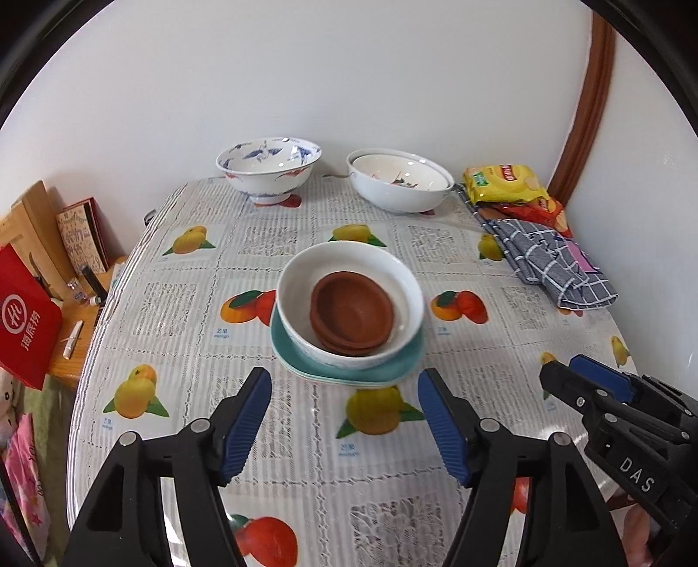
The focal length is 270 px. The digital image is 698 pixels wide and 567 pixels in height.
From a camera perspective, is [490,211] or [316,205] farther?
[490,211]

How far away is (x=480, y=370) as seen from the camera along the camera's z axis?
0.27 m

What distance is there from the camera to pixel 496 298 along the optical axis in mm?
337

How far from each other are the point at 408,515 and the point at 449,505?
0.128 feet

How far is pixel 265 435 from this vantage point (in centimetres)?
20.5

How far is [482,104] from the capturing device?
413 mm

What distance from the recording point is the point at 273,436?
0.20 metres

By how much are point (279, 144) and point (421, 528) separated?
1.998 ft

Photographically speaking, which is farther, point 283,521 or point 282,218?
point 282,218

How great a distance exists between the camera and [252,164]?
446mm

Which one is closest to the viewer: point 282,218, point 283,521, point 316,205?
point 283,521

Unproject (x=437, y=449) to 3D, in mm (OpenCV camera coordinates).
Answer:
(84, 133, 208)

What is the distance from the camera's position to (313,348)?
7.26 inches

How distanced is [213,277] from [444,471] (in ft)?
1.09

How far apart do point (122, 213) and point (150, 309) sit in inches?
18.41

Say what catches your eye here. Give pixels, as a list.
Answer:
- red bag [25, 318]
- folded grey checked cloth [553, 257]
- blue-patterned bowl [268, 168]
- wide white bowl [399, 181]
- table [261, 436]

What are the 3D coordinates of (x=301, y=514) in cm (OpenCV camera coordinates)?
(-3.5, 16.9, 16.4)

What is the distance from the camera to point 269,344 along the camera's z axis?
262 millimetres
